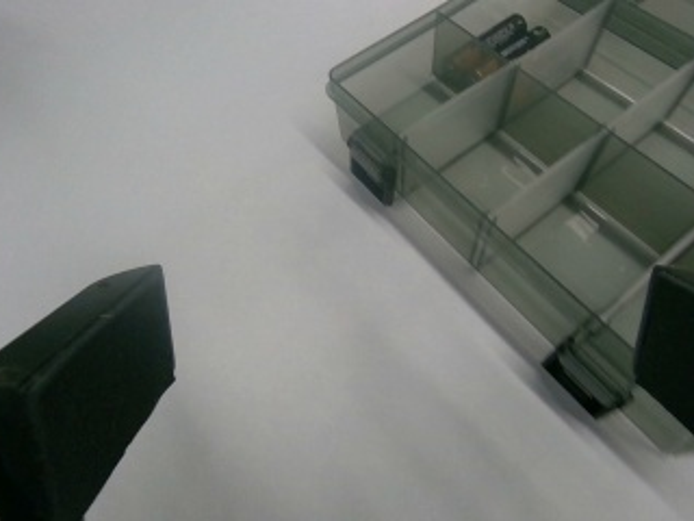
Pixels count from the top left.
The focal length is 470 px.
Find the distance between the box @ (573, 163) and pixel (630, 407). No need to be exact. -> 9 centimetres.
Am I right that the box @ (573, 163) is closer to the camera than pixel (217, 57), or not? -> Yes.
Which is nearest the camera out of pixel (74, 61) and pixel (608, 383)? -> Pixel (608, 383).
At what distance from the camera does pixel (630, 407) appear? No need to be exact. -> 16 centimetres.
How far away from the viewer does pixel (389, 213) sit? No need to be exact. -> 22 centimetres.
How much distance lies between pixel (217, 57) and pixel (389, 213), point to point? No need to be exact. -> 15 centimetres.
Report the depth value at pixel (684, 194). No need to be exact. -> 17 centimetres.
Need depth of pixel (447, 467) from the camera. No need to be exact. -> 17 centimetres.
